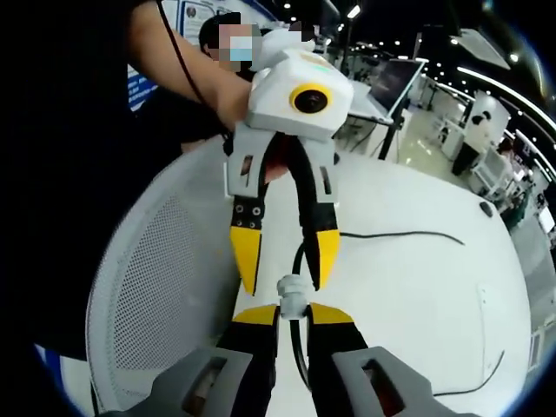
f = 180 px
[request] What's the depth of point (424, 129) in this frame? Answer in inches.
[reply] 126.0in
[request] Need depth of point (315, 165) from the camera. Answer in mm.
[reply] 145mm
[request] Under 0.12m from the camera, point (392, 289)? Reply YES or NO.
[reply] NO
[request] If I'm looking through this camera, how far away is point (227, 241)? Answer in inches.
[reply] 12.0in
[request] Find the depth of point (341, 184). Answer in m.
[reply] 0.445m
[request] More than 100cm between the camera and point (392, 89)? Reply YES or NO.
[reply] NO
